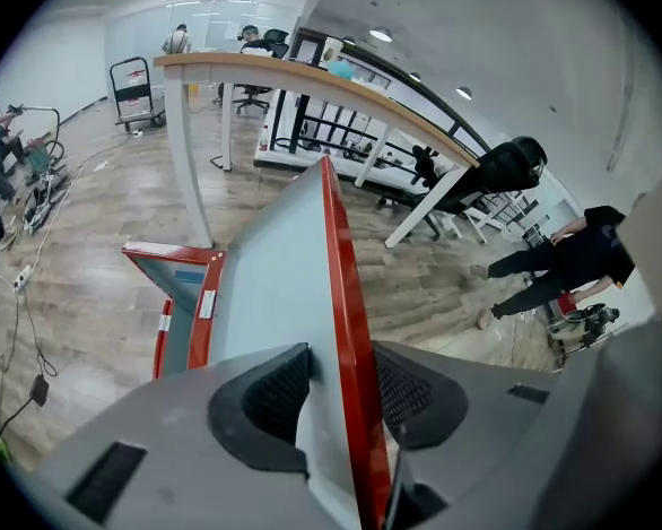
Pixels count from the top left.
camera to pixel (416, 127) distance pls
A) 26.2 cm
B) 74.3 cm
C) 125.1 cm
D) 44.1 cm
D)
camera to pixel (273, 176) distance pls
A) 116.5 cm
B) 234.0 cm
A)
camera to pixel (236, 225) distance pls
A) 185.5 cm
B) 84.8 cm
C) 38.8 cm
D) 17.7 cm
B)
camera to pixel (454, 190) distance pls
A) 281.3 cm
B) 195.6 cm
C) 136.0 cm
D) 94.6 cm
D)
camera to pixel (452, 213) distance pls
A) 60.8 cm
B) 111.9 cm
B)
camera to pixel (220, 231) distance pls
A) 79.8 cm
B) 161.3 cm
A)
